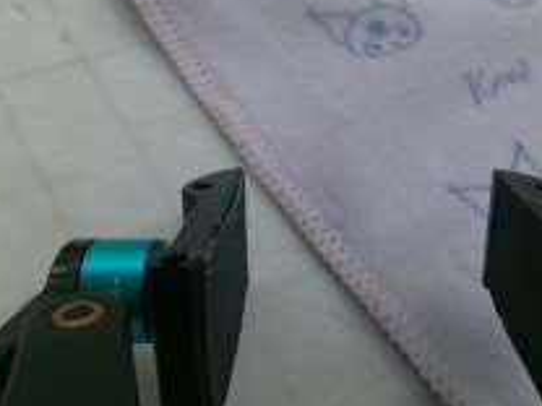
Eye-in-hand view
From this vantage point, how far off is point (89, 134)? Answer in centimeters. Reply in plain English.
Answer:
About 12.4 centimetres.
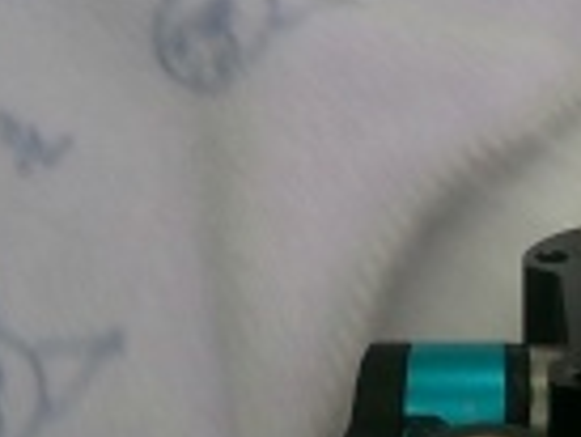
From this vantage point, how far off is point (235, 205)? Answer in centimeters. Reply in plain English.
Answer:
About 13.3 centimetres.
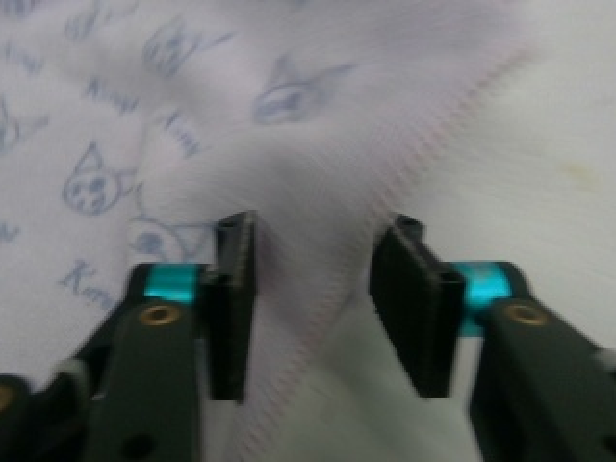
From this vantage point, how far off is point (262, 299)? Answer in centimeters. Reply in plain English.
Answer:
About 9.5 centimetres.
